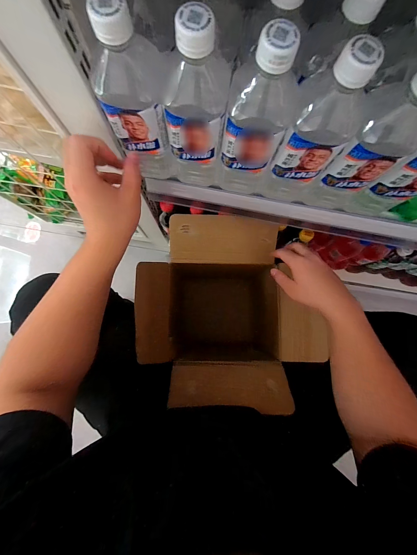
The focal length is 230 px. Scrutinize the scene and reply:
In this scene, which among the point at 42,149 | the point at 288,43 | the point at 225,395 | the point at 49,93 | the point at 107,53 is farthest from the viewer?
the point at 225,395

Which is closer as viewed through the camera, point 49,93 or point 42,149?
point 49,93

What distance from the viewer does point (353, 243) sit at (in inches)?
22.78

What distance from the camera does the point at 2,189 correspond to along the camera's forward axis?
0.591 m

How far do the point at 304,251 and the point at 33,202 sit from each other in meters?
0.753

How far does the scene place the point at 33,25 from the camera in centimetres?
21.9

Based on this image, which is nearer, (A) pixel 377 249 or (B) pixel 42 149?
(B) pixel 42 149

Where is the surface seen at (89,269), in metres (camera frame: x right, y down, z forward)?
(-0.164, -0.011, 0.321)

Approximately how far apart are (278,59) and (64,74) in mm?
239

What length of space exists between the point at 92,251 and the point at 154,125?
0.171 m

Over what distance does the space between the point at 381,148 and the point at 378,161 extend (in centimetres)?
1.3

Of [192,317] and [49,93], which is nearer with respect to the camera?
[49,93]

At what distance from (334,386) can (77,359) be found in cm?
41.8

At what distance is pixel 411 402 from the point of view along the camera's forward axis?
0.339 metres

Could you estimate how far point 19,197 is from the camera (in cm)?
62.7

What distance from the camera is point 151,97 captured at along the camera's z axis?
0.228 m

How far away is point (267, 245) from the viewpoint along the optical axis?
0.545 meters

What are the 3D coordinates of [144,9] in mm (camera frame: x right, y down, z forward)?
(-62, -257, 223)

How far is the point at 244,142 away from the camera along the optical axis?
25.6 centimetres

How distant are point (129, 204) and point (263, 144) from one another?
17.1 centimetres

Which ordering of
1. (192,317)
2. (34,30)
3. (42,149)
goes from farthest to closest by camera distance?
(192,317) > (42,149) > (34,30)

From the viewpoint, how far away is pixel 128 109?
236mm

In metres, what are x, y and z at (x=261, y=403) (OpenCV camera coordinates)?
(0.103, 0.246, 0.454)
